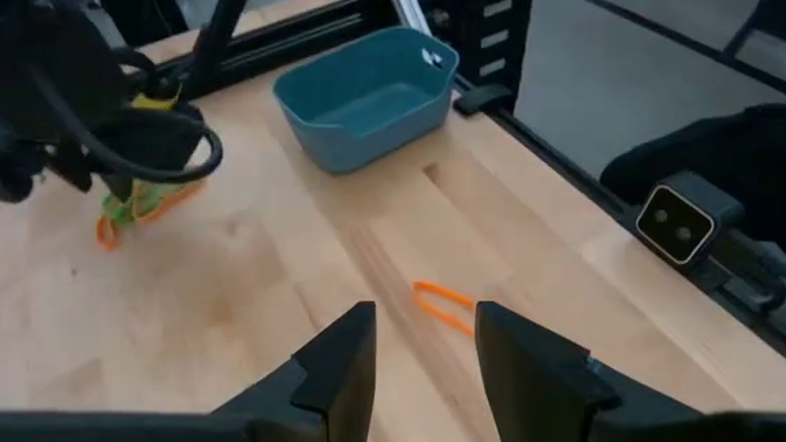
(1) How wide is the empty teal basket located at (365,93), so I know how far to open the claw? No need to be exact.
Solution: about 0.16 m
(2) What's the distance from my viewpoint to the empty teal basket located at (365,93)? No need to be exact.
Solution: about 0.45 m
